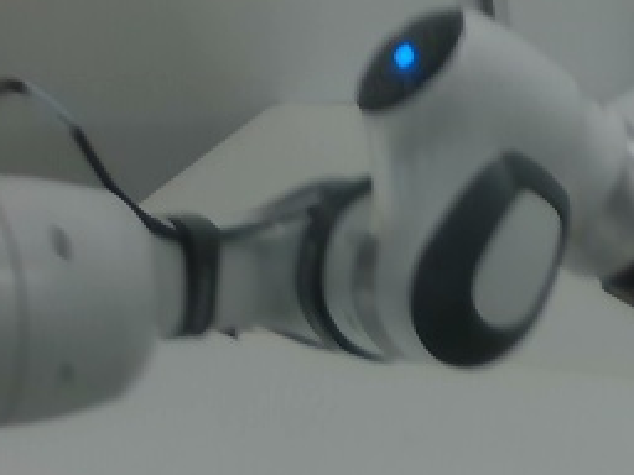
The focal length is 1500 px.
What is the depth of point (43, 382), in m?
0.613
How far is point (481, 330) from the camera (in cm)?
75.3
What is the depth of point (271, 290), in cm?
82.0
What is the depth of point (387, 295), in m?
0.757
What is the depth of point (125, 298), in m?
0.625
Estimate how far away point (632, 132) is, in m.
0.818
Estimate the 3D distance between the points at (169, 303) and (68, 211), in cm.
15.5
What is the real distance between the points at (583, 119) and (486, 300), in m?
0.119
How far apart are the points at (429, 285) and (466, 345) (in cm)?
3.8
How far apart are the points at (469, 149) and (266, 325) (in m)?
0.159
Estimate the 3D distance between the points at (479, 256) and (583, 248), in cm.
10.9
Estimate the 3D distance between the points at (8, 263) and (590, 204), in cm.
33.7
